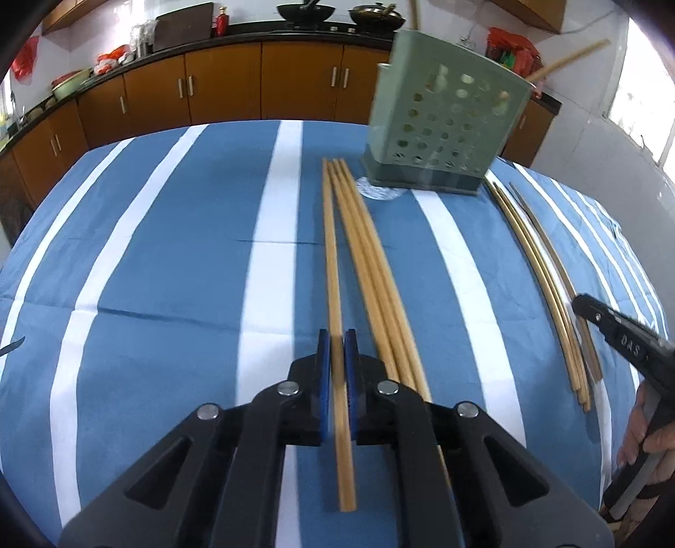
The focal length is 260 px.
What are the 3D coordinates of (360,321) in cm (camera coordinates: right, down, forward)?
(1.3, 2.5, 13.6)

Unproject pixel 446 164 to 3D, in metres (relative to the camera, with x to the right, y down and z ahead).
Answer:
(0.099, -0.100, 0.204)

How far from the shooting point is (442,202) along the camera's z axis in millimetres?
217

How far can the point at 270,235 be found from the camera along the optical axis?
165 millimetres

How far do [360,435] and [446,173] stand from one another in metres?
0.23

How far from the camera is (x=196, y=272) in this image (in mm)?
140

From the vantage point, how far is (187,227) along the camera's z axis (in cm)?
16.0

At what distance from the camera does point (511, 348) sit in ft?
0.44

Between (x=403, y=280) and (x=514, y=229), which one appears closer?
(x=403, y=280)

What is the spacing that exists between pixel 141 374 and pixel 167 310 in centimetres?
4.0

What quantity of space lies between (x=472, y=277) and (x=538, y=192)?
0.28 m

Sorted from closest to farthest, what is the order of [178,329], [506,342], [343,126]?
[178,329] → [506,342] → [343,126]

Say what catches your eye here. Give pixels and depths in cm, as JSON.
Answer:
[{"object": "single smooth bamboo chopstick", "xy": [333, 261], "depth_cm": 15.3}, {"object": "holder", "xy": [443, 127], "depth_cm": 17.3}]

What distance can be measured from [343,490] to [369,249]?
0.443ft

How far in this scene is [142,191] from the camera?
0.18m

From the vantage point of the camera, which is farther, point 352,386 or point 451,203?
point 451,203

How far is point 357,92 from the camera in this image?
3.382 feet

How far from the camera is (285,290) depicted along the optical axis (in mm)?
142
